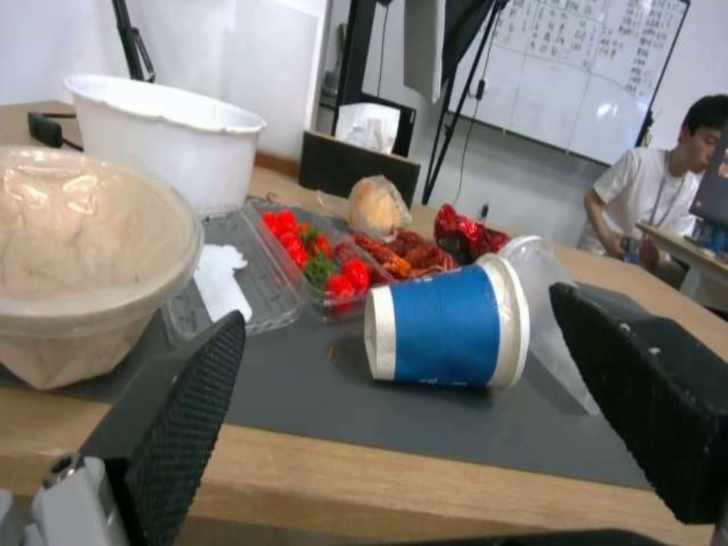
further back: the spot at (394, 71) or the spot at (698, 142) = the spot at (394, 71)
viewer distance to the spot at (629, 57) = 2.41 metres
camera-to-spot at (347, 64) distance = 0.91 metres
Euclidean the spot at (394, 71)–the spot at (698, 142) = 1.65 metres
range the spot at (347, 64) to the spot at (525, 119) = 1.98 metres
